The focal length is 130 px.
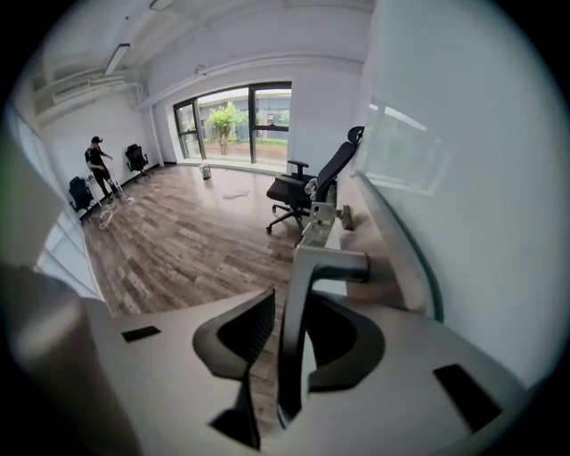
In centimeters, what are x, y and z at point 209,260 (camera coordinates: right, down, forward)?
(-76.8, 35.9, 124.0)

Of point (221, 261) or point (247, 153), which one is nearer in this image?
point (221, 261)

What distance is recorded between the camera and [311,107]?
1.790m

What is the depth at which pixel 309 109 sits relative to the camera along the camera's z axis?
182.8 centimetres

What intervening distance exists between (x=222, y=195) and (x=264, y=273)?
5.312 feet

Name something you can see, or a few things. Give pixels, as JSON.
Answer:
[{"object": "door handle", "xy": [304, 294]}]

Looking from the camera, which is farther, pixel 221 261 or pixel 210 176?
pixel 210 176

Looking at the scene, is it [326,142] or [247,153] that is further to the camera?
[247,153]

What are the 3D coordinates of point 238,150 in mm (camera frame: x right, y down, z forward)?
(-1201, -1918, 3081)

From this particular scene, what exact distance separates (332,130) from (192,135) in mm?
3867

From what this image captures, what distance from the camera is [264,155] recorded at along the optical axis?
2.960 meters

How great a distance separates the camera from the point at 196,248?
52.04 inches

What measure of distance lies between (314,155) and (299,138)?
1.396 feet

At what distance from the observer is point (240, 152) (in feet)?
10.156

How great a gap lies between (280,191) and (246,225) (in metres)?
0.648

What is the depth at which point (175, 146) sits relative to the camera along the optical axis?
10.398 ft

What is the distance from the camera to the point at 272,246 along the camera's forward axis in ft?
4.714

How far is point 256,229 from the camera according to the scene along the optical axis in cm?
161.6
